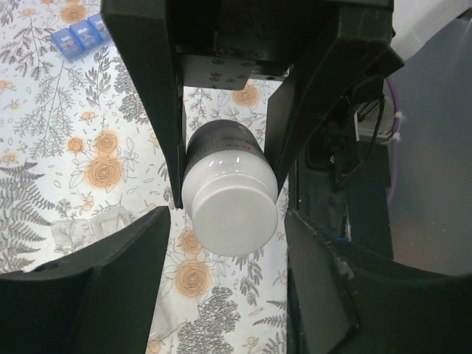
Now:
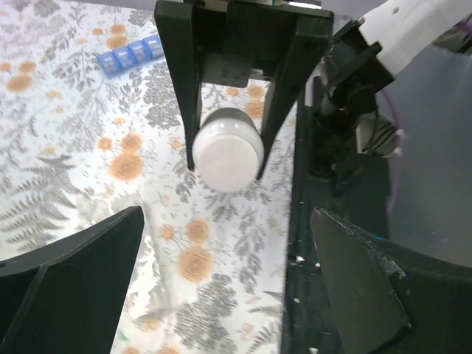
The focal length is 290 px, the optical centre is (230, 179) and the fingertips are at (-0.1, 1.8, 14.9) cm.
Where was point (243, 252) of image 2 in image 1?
[243, 261]
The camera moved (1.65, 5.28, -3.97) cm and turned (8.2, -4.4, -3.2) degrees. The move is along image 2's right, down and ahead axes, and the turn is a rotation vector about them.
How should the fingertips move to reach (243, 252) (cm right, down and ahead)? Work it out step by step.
Match in image 1: (243, 261)
Lens distortion: small
Corrected for the turn = (243, 261) rotated by (-8.2, 4.4, 3.2) degrees = (261, 310)
Shift in y = 310 - 252 = 58 px
Pixels from centre = 310 - 179 = 131 px
Depth = (focal length * move down - pixels from centre * move ahead) / shift = (290 * 5.28 - 131 * (-3.97)) / 58 = (1531.2 - (-520.07)) / 58 = 2051.27 / 58 = 35.4 cm
Right of the camera = (x - centre x) * depth / focal length = (243 - 230) * 35.4 / 290 = 1.6 cm
Down from the camera = (y - centre y) * depth / focal length = (252 - 179) * 35.4 / 290 = 8.9 cm
From the fingertips = (right, down, depth) - fingertips = (1.6, 8.9, 35.4) - (-0.1, 1.8, 14.9) = (1.7, 7.1, 20.5) cm
Between the fingers? no
